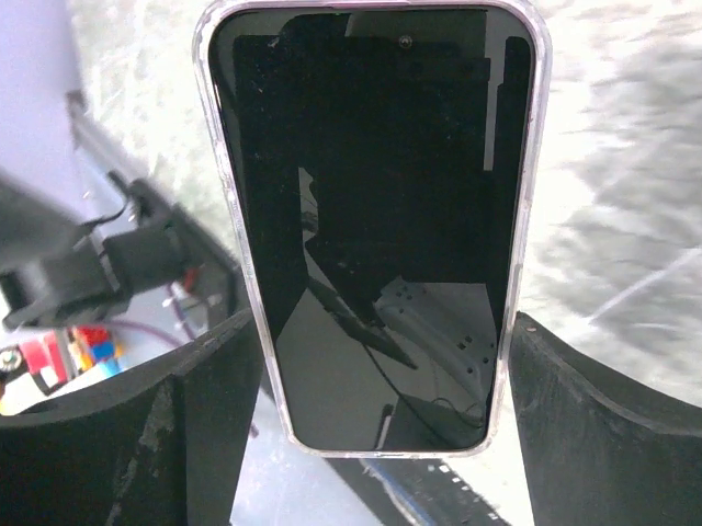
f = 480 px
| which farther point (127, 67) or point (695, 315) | Point (127, 67) |
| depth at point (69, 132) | 26.8in |
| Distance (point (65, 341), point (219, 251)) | 44.5in |
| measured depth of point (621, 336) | 7.7in |
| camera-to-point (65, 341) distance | 53.8in |
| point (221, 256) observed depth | 18.1in |
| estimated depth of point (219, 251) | 18.2in |
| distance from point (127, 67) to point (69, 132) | 9.7in |
